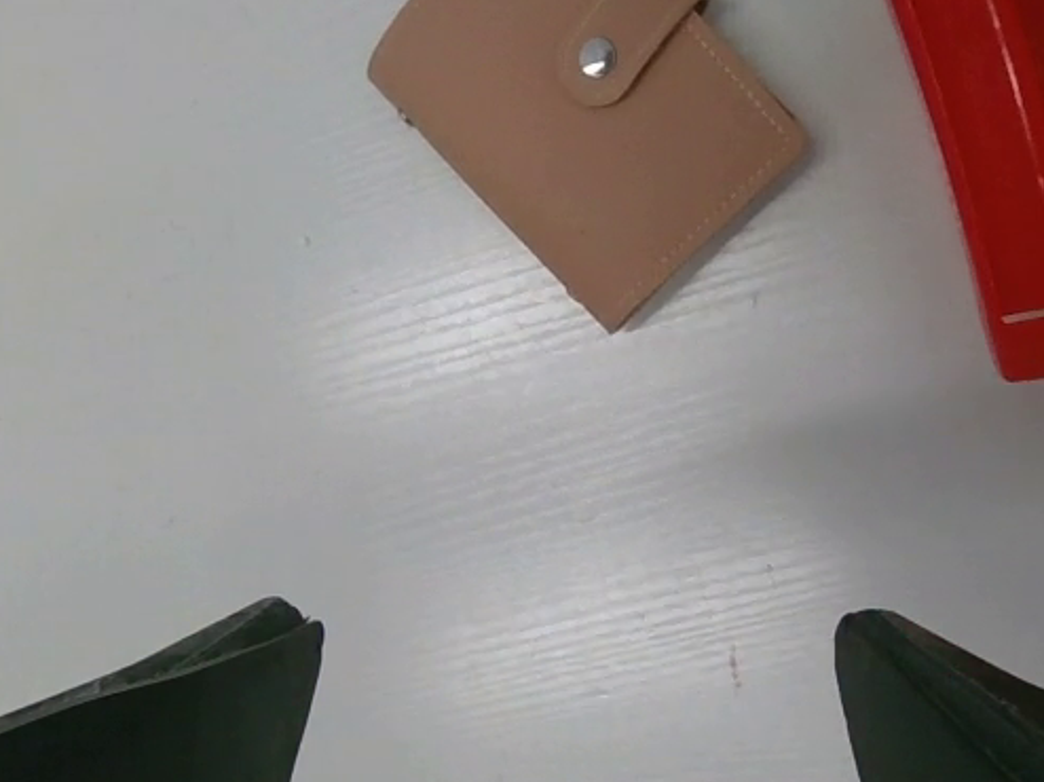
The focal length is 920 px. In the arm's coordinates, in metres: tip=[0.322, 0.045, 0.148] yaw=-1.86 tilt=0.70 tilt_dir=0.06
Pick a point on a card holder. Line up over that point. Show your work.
Card holder: pixel (586, 102)
Spot straight below the gripper: (702, 463)
Error right in the image ~ -0.032 m
Error up in the image ~ 0.099 m
Image right, in the arm's axes = (cos(yaw), sin(yaw)) = (cos(-1.86), sin(-1.86)) = (-0.285, -0.958)
Image up, in the arm's axes = (-sin(yaw), cos(yaw)) = (0.958, -0.285)
Move = error right * image right + error up * image up = -0.032 * (-0.285, -0.958) + 0.099 * (0.958, -0.285) = (0.104, 0.002) m
Target = tip + move = (0.322, 0.045) + (0.104, 0.002) = (0.426, 0.047) m
Length of the move = sqrt(0.104**2 + 0.002**2) = 0.104 m
Lined up already (within 0.02 m)? 0.104 >= 0.02, so no
